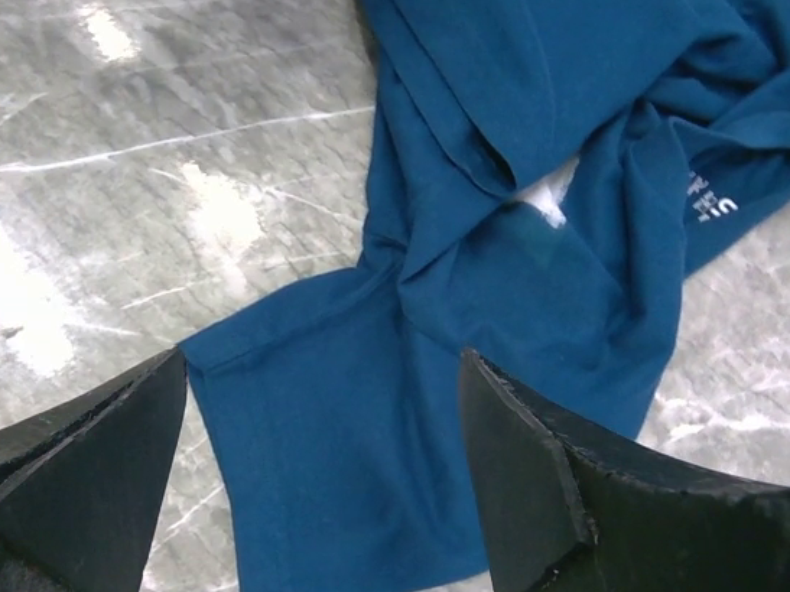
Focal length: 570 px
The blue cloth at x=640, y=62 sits 26 centimetres from the gripper's fingertips.
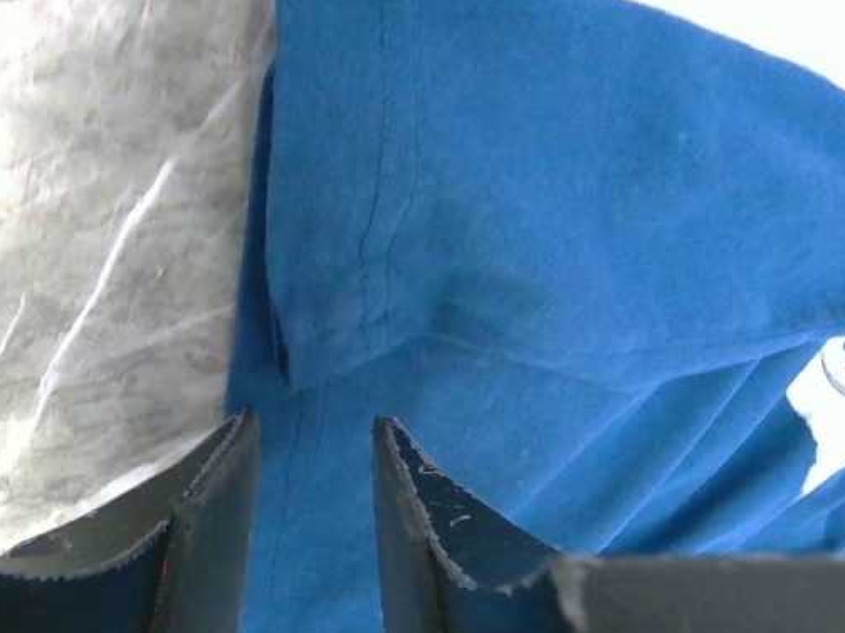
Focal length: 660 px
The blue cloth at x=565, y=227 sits 7 centimetres from the gripper's fingertips.
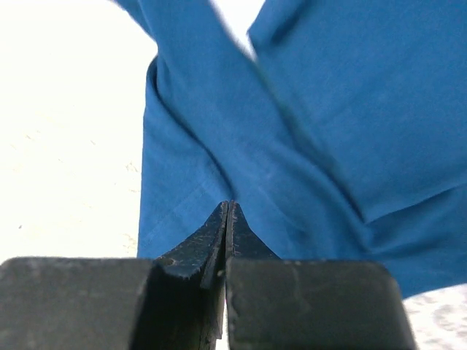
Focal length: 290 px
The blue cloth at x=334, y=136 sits 7 centimetres from the gripper's fingertips.
